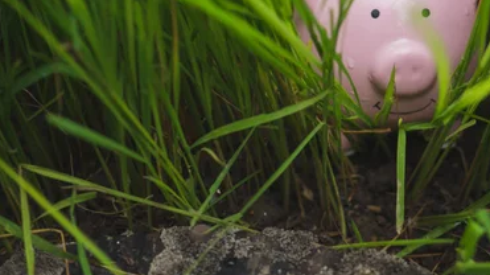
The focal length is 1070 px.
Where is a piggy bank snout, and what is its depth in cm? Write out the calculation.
Location: (404, 68)
Edges: (373, 68), (435, 69)
Apparent size = √((435 - 373)² + (69 - 68)²) = 62 px
True size ≈ 3.0 cm
Depth = focal length × true size / apparent size = 1070 × 3.0 / 62 = 51.8 cm
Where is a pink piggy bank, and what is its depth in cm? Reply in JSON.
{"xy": [396, 19], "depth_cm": 51.7}
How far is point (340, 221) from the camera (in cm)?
50.7
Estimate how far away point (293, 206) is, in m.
0.523
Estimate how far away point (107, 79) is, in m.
0.411
